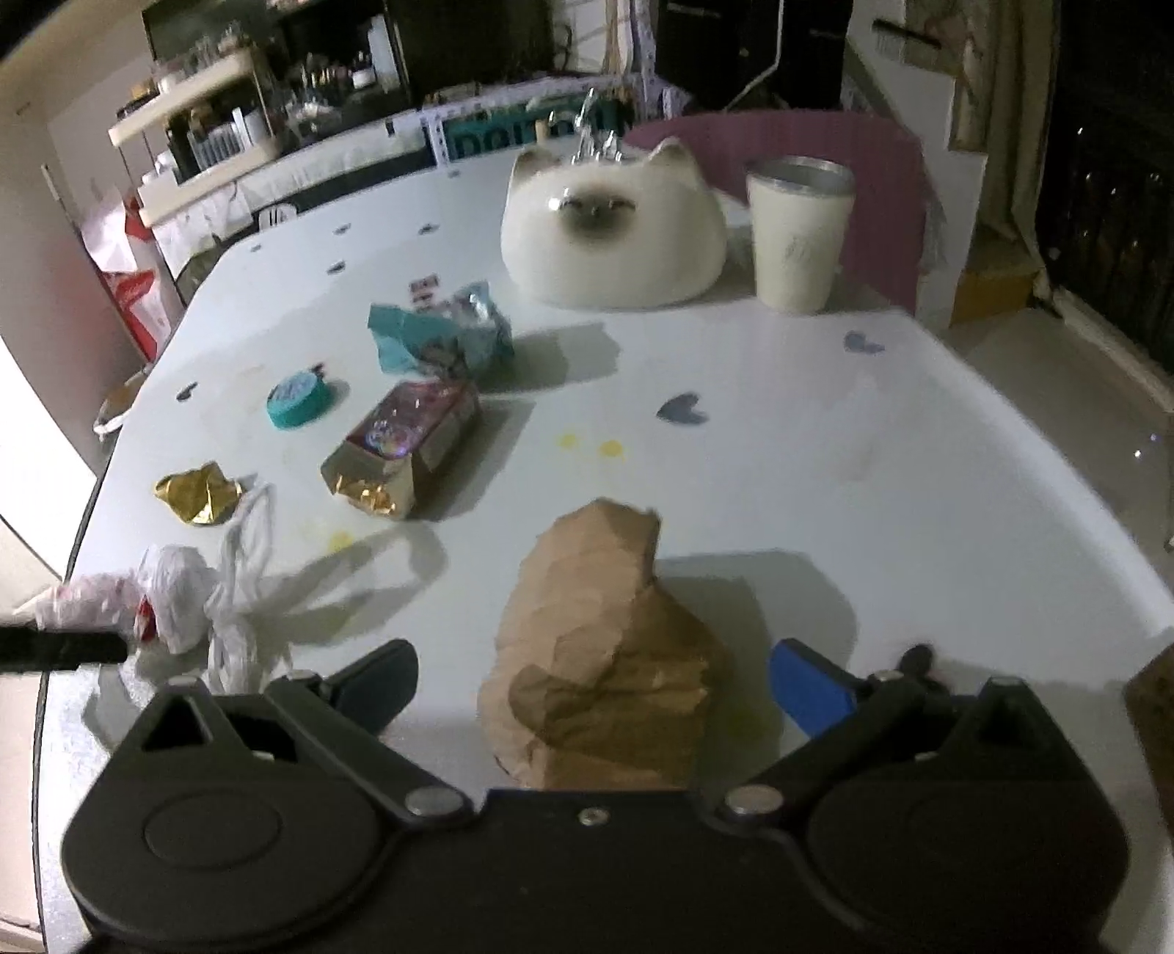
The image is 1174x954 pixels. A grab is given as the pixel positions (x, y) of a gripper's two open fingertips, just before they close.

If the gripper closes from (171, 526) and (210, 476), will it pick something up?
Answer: Yes

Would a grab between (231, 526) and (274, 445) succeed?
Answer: No

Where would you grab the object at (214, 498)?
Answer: [[161, 539], [243, 454]]

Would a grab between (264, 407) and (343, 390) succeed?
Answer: Yes

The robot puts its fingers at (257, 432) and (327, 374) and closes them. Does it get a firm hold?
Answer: Yes

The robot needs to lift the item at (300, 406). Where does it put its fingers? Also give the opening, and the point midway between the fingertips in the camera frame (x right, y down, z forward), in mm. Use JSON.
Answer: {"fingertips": [[261, 429], [338, 379]], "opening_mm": 68, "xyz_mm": [-219, -77, 352]}

